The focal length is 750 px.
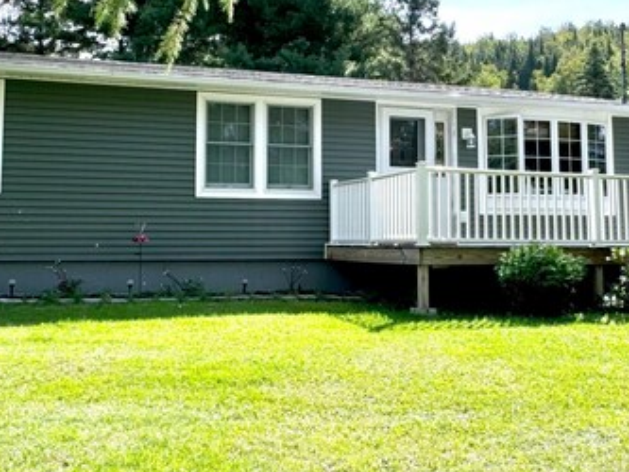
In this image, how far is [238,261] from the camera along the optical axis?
1095 cm

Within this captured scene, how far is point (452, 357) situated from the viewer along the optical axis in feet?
19.7

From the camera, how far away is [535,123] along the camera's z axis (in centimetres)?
1246

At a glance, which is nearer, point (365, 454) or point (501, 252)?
point (365, 454)

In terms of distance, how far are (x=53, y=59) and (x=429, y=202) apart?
5510 millimetres

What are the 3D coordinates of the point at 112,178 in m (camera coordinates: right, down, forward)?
(-2.79, -0.80, 10.34)

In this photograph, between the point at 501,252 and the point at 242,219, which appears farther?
the point at 242,219

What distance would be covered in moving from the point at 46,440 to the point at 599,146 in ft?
37.3

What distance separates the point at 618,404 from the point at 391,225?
16.6 feet

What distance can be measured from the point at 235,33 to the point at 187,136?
40.1 feet

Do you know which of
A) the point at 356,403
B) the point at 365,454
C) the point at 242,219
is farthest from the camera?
the point at 242,219

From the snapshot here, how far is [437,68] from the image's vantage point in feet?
110

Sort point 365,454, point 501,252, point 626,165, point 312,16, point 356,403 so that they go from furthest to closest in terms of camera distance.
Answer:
point 312,16
point 626,165
point 501,252
point 356,403
point 365,454

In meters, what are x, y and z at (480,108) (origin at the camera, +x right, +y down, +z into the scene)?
(2.71, -2.09, 12.21)

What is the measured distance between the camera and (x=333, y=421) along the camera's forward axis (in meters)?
4.30

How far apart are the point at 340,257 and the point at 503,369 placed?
5.45m

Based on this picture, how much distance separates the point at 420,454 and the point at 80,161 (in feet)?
25.3

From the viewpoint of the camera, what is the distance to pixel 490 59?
60.5 m

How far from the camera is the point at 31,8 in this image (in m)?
4.14

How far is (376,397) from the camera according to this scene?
4.83 meters

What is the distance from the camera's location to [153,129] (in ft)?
34.6

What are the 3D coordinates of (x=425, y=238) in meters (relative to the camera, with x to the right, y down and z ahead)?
(1.29, 0.02, 8.81)

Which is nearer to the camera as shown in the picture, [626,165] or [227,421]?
[227,421]
